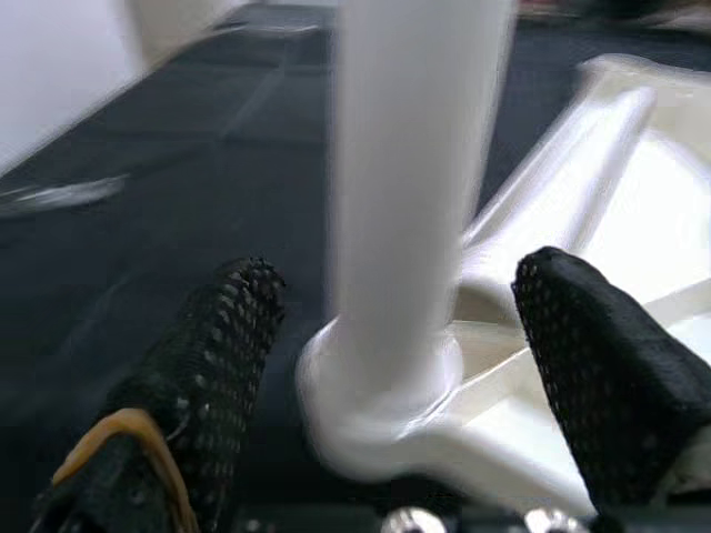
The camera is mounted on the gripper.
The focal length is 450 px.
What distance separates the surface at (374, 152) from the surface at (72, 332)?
Around 224mm, point to point.

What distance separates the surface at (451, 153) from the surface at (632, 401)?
Around 57mm, point to point.

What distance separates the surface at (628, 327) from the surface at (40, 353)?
Around 265mm, point to point.

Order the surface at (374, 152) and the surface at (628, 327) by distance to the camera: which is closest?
The surface at (628, 327) is the nearer one.

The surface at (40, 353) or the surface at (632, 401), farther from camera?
The surface at (40, 353) is further.

